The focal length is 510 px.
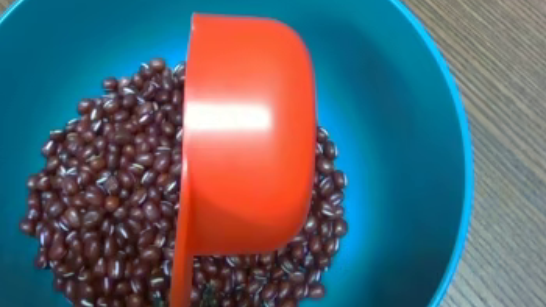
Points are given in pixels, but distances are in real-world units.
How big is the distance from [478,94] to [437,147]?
0.13 metres

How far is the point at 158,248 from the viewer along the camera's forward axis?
0.617 ft

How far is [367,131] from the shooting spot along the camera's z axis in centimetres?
20.9

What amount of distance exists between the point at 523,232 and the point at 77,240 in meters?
0.21

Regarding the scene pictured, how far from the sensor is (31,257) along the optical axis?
7.05 inches

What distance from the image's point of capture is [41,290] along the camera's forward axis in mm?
173

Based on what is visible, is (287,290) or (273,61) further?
(287,290)

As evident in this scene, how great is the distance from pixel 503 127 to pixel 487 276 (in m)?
0.08

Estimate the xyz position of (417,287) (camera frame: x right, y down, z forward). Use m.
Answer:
(0.041, 0.039, 0.155)

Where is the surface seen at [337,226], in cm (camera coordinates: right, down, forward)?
(2.5, 2.9, 20.7)

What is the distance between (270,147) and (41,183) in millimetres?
123

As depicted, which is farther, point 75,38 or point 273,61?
point 75,38

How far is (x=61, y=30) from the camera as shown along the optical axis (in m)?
0.19

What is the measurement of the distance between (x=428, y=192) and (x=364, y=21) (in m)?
0.06

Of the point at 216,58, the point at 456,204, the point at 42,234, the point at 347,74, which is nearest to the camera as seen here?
the point at 216,58

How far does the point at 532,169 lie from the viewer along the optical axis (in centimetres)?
27.3

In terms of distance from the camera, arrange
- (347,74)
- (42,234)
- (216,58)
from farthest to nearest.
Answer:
(347,74), (42,234), (216,58)

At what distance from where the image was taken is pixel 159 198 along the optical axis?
193 millimetres

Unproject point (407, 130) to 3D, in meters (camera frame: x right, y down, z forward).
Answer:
(0.046, -0.008, 0.186)

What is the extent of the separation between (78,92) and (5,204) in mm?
60

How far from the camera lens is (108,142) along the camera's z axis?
0.20 metres

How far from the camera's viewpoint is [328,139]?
0.726ft

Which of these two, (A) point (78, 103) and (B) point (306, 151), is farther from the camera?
(A) point (78, 103)
